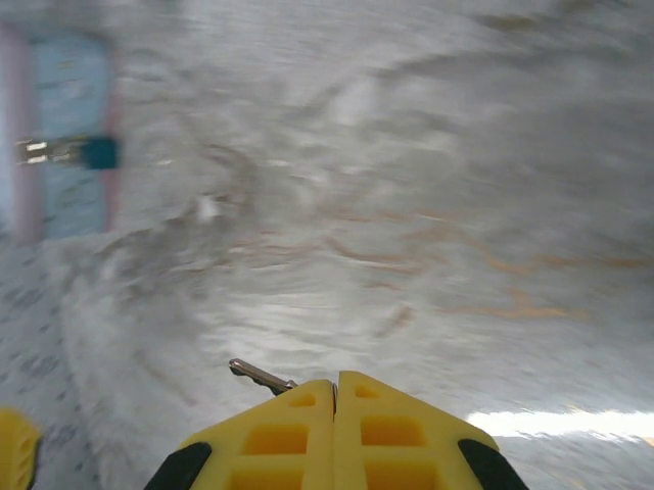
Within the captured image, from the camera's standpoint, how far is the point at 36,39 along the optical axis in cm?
28.0

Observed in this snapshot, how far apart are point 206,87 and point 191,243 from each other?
104 mm

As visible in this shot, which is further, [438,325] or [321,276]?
[321,276]

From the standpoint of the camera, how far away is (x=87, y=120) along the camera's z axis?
12.71 inches

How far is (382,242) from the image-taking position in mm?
163

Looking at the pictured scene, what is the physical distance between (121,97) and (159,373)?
238mm

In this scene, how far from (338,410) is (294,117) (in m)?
0.14

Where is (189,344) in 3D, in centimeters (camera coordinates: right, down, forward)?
(-10.7, 7.7, 30.5)

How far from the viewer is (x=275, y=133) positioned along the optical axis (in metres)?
0.20

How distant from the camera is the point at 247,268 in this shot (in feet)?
0.77

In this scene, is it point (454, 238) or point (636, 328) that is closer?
point (636, 328)

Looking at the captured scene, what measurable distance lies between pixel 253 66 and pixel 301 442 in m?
0.18

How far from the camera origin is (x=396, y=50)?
144mm

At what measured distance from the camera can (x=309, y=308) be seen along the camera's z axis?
0.20 metres

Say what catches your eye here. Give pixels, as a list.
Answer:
- key (261, 377)

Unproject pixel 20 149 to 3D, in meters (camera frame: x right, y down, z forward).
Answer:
(-0.233, -0.072, 0.299)

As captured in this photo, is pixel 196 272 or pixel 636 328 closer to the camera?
pixel 636 328

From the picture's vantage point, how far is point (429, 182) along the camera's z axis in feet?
0.47
